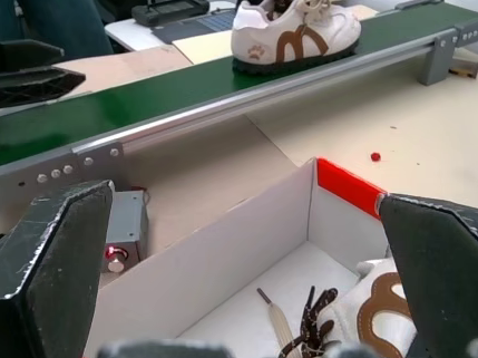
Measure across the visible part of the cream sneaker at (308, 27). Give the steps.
Actual size ≈ 14.3 cm
Endpoints: (232, 43), (357, 18)
Size in pixels = √((357 - 232)² + (43 - 18)²) = 127 px
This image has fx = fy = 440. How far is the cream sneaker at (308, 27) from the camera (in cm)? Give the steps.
Distance from the camera = focal length × actual size / size in pixels = 440 × 14.3 / 127 = 49.5 cm
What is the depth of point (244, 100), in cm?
43.3
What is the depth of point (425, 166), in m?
0.442
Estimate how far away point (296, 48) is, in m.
0.464
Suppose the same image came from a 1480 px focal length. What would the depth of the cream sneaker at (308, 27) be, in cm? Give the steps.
Distance from the camera = focal length × actual size / size in pixels = 1480 × 14.3 / 127 = 166.6 cm
